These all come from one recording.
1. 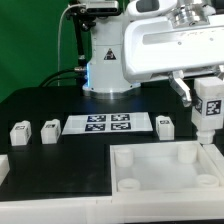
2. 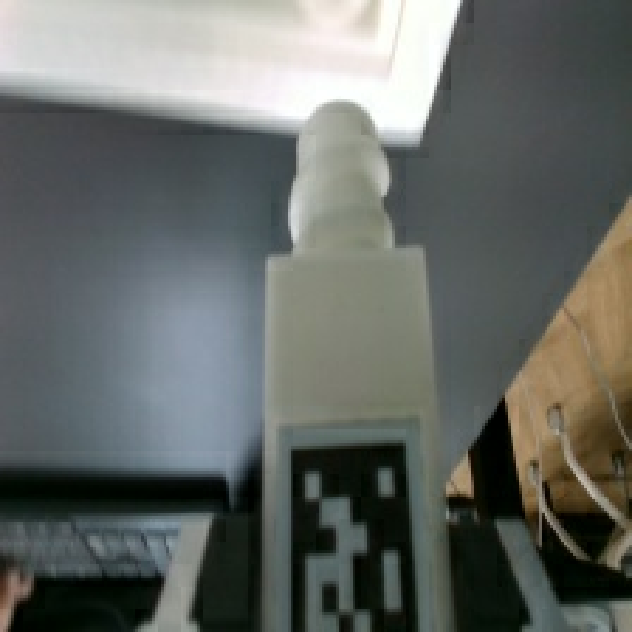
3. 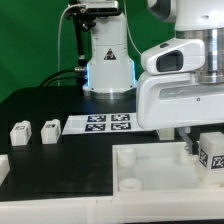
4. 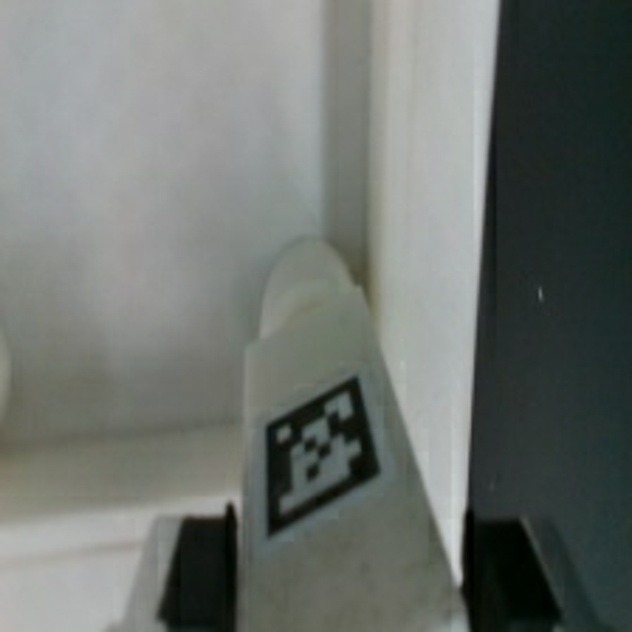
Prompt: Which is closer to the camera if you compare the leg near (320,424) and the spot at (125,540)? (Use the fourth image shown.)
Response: The leg near (320,424)

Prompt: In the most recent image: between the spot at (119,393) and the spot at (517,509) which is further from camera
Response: The spot at (517,509)

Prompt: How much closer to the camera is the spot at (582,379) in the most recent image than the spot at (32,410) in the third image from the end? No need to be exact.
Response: 19 centimetres

